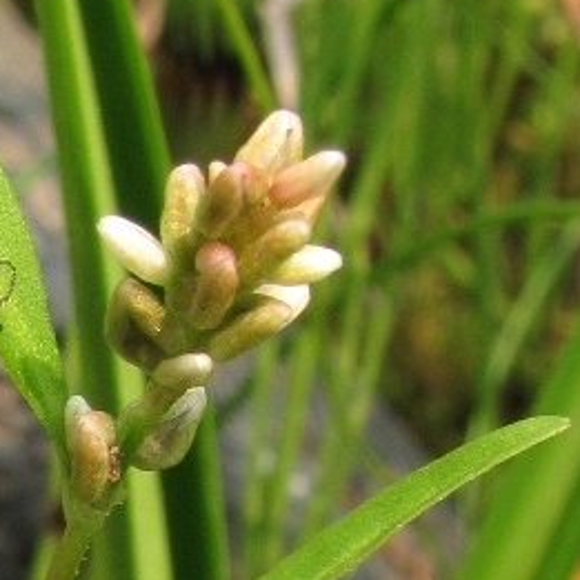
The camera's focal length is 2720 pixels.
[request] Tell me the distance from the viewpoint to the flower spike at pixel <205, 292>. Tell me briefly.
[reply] Looks like 11.7 centimeters.
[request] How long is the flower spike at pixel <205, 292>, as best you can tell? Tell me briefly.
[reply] My estimate is 1.9 centimeters.
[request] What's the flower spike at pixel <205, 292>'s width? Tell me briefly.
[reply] I'd estimate 0.9 centimeters.
